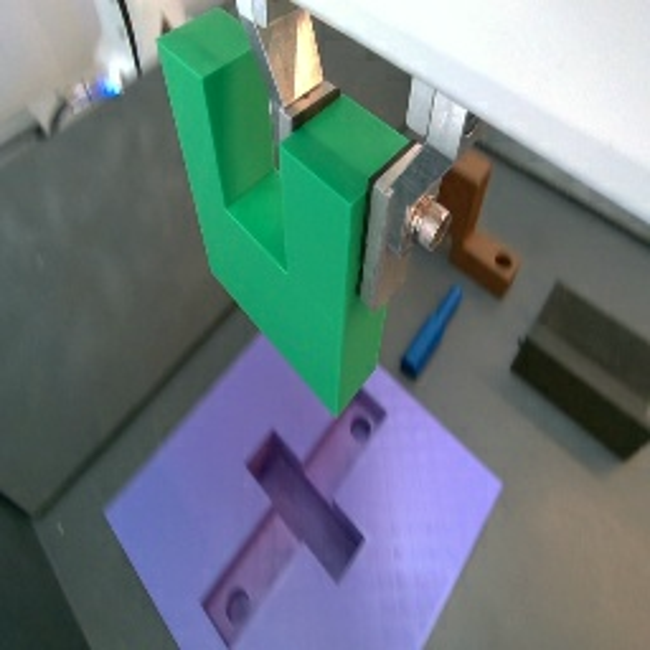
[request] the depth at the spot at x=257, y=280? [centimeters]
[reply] About 18.7 cm from the camera.
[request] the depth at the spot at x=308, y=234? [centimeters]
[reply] About 13.8 cm from the camera.
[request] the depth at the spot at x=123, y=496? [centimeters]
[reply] About 32.4 cm from the camera.
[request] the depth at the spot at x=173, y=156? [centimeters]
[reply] About 42.2 cm from the camera.
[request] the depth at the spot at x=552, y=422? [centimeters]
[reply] About 39.4 cm from the camera.
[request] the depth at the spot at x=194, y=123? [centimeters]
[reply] About 16.2 cm from the camera.
